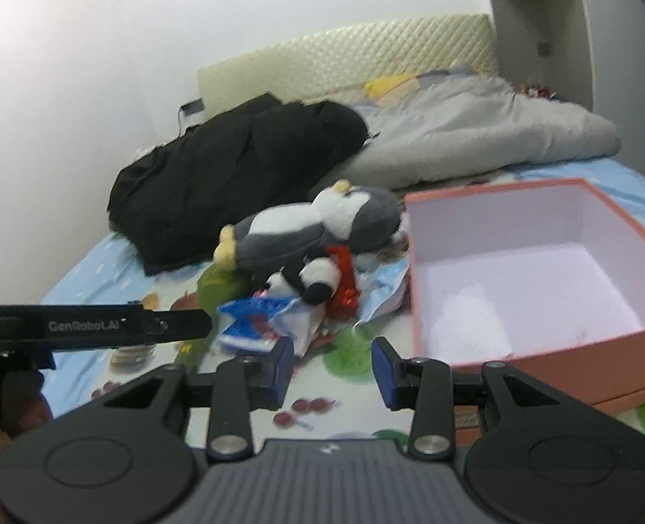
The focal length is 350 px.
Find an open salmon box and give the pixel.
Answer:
(550,272)

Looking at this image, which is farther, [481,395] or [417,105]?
[417,105]

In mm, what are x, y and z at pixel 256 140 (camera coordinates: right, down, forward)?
(-151, -276, 743)

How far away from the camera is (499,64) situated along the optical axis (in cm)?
162.2

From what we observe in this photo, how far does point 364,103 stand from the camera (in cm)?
156.4

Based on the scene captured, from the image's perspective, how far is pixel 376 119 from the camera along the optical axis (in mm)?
1065

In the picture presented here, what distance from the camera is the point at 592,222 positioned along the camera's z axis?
1.364 ft

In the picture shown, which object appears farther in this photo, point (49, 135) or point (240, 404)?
point (49, 135)

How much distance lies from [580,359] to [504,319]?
0.203 meters

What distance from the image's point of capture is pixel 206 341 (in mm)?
491

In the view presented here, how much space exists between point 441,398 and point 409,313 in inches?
15.63

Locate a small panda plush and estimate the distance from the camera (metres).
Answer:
(312, 277), 0.450 metres

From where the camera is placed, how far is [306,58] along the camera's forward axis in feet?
5.811

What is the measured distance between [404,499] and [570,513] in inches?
1.07

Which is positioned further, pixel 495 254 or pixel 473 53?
pixel 473 53

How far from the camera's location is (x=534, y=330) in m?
0.363

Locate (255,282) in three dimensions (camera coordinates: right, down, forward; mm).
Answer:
(-114, 35, 588)

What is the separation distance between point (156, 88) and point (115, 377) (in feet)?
7.175

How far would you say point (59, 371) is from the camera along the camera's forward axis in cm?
48.1
